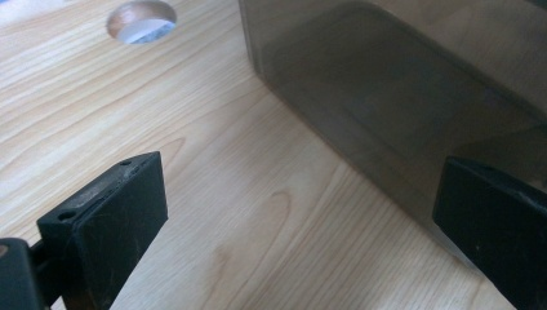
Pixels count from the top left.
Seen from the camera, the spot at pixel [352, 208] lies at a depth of 14 cm.
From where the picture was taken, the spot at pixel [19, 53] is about 19 cm away.
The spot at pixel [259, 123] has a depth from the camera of 17 cm.
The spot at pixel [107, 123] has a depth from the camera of 16 cm.
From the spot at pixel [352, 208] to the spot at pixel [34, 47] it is 23 cm.
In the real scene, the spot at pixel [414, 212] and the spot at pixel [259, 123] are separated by 10 cm, point to point.
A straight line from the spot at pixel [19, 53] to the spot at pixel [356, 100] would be 22 cm long.
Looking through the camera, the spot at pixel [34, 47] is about 19 cm away.
